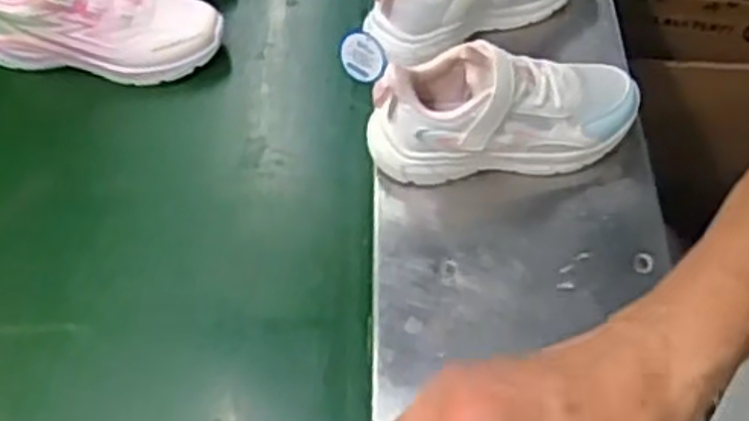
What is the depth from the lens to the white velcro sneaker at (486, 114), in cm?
76.6
